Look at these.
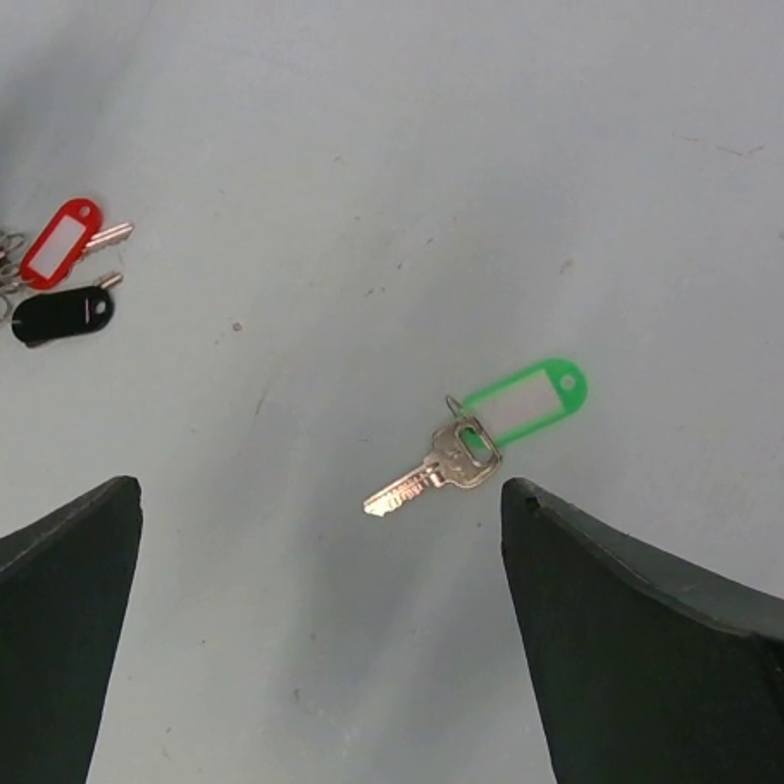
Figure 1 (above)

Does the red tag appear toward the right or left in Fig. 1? left
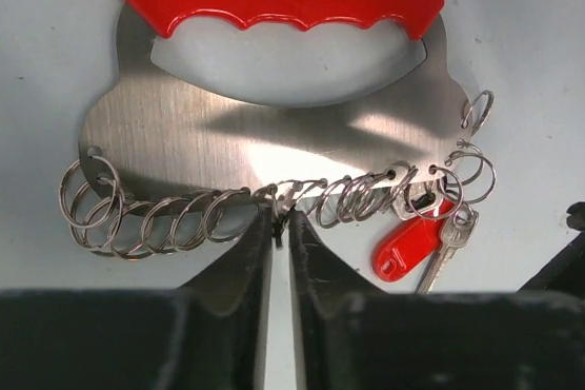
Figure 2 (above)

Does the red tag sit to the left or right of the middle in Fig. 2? right
